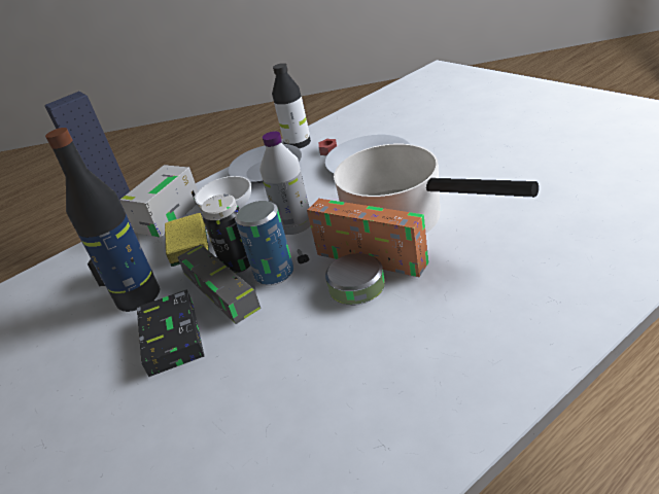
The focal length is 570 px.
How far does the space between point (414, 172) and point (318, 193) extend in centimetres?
19.3

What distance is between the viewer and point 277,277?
0.888 metres

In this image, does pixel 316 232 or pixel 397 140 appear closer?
pixel 316 232

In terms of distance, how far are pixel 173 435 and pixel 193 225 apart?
1.427ft

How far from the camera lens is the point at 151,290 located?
3.005 ft

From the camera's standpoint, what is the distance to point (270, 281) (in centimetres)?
89.1

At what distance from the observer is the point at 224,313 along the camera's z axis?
33.90 inches

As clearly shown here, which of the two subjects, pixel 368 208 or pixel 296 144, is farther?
pixel 296 144

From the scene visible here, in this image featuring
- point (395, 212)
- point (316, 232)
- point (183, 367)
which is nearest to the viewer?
point (183, 367)

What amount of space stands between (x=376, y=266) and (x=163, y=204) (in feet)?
1.521

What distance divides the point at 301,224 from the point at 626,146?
1.951 feet

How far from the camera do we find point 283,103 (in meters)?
1.211

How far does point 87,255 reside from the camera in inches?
42.27

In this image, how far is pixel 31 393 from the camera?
800 millimetres

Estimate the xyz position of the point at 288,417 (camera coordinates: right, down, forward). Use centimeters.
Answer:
(-4.9, 20.6, 68.9)

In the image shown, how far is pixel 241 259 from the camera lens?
924 mm

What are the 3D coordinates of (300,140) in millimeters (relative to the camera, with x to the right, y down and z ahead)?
(-65, -236, 1263)

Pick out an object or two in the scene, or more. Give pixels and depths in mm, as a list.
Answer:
- can [265, 242]: 847 mm
- jar [224, 232]: 887 mm
- box [160, 200]: 1063 mm
